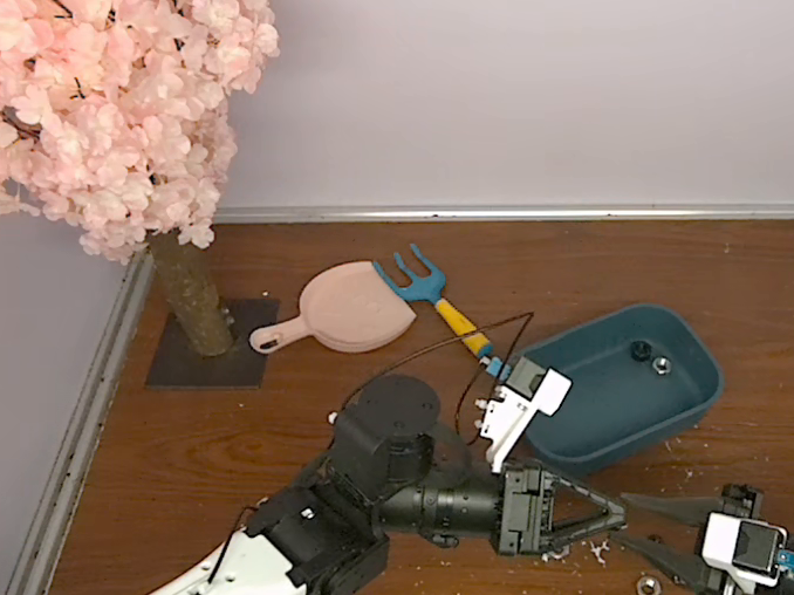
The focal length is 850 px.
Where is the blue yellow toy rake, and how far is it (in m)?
(419, 281), 1.148 m
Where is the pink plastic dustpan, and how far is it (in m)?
(346, 307), 1.135 m
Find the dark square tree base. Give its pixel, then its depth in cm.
(243, 364), 107.3 cm
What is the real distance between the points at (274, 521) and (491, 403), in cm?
18.1
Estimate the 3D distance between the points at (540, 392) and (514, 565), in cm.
32.5
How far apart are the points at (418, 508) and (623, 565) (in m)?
0.372
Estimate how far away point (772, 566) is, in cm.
54.8
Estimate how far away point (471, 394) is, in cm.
67.9
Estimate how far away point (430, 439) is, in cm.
58.7
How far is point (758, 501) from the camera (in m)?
0.639
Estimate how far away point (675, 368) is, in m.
1.050
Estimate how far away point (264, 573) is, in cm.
54.2
